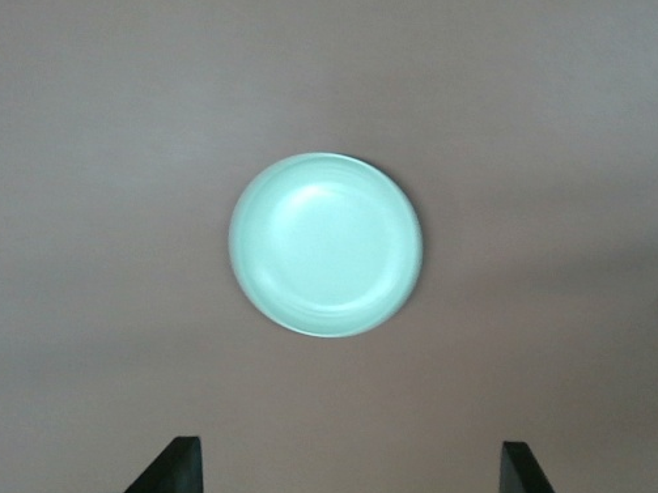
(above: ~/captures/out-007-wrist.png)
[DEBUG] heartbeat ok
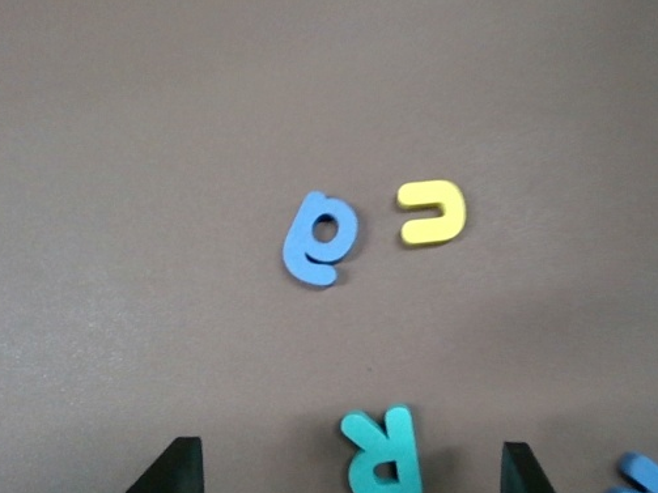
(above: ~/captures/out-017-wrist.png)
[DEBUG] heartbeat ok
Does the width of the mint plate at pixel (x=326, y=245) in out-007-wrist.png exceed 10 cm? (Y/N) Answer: Y.
